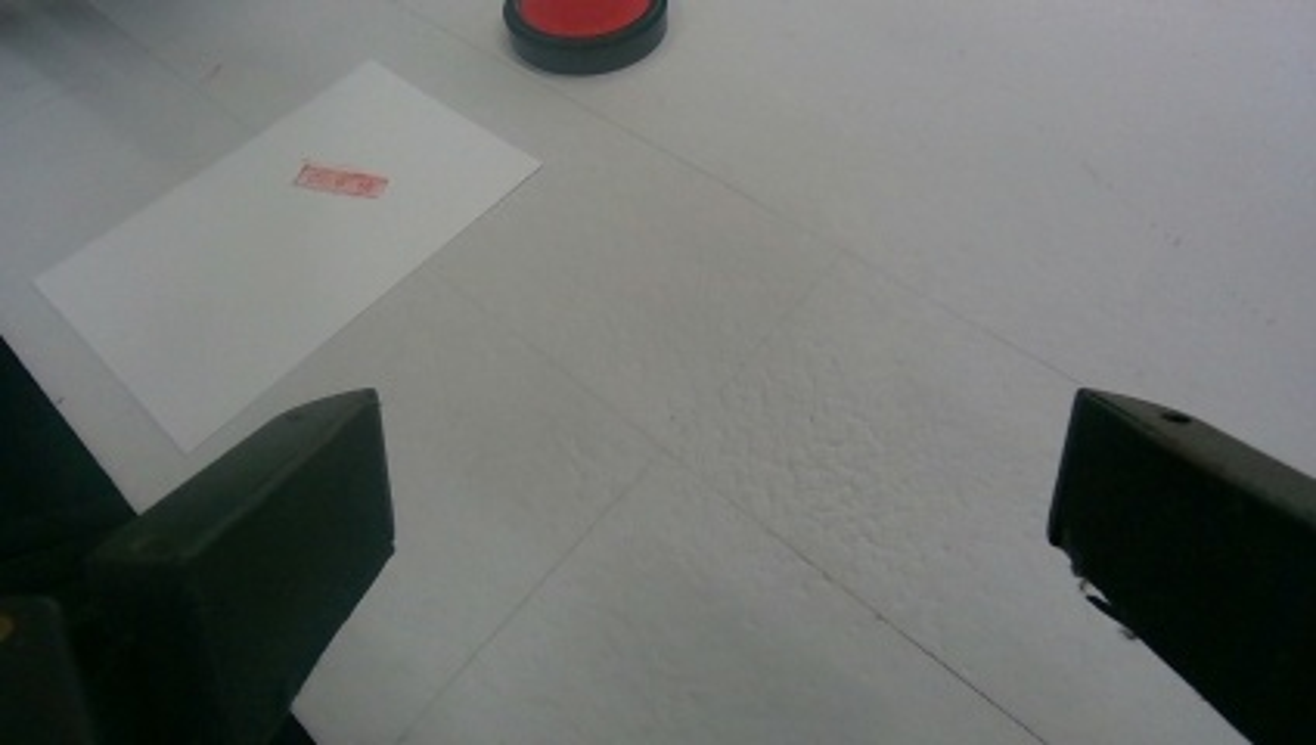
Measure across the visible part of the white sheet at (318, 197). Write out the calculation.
True span ~ 14.7 cm
Edge pixels: (110, 368), (435, 103)
Apparent span = sqrt((435 - 110)**2 + (368 - 103)**2) = 419 px
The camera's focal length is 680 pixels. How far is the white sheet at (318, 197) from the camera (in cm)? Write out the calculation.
Depth = focal length * true span / apparent span = 680 * 14.7 / 419 = 23.9 cm
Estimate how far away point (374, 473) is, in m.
0.087
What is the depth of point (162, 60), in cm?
29.1
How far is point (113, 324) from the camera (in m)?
0.221
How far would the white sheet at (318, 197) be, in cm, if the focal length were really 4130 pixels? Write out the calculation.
Depth = focal length * true span / apparent span = 4130 * 14.7 / 419 = 144.9 cm
